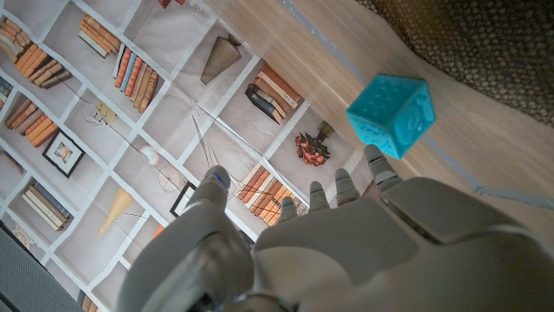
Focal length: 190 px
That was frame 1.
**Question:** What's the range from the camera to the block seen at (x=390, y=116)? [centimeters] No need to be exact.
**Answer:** 18

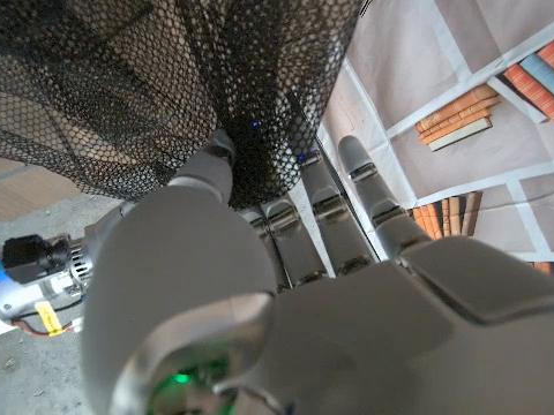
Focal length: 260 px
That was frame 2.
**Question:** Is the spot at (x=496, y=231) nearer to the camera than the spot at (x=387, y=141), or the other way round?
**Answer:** spot at (x=496, y=231)

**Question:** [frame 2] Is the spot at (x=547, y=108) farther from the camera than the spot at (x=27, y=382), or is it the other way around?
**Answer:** spot at (x=27, y=382)

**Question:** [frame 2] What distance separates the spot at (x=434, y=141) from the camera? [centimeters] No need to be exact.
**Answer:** 52

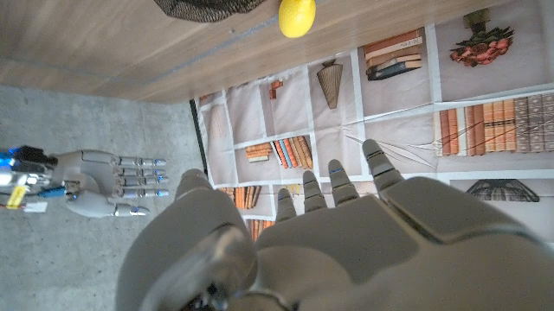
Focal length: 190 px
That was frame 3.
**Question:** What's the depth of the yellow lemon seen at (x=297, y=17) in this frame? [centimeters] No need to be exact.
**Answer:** 31

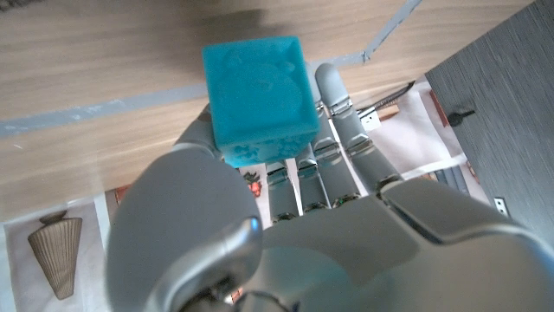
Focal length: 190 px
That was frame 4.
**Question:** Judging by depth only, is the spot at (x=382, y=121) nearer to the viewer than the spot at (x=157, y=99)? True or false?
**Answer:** false

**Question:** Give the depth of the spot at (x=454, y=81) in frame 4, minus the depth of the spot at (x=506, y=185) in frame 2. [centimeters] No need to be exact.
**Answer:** 87

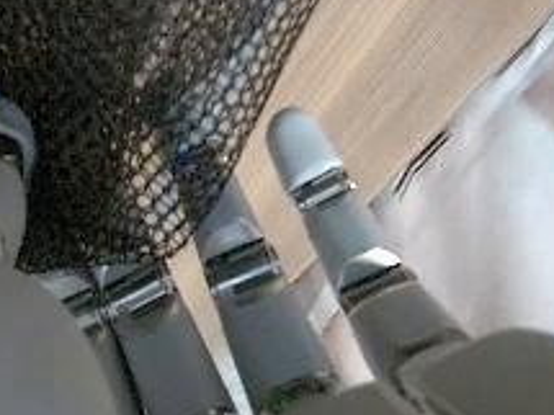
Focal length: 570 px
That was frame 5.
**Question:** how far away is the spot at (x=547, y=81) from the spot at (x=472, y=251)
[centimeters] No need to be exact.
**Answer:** 12

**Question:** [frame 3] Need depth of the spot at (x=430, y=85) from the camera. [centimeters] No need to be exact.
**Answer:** 47

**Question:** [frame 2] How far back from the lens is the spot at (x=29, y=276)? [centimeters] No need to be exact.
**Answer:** 19

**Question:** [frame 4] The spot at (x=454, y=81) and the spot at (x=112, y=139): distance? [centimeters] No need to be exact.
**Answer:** 188

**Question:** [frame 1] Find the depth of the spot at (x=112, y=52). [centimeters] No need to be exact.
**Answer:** 53

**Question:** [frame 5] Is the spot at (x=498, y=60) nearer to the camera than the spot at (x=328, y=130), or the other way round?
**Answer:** spot at (x=328, y=130)

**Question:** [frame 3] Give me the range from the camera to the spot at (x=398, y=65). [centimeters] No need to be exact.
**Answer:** 50

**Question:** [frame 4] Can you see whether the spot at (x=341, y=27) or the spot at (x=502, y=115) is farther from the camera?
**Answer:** spot at (x=502, y=115)

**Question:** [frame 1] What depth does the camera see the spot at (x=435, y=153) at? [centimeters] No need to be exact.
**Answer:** 25

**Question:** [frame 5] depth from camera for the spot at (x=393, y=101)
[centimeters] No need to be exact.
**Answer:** 38

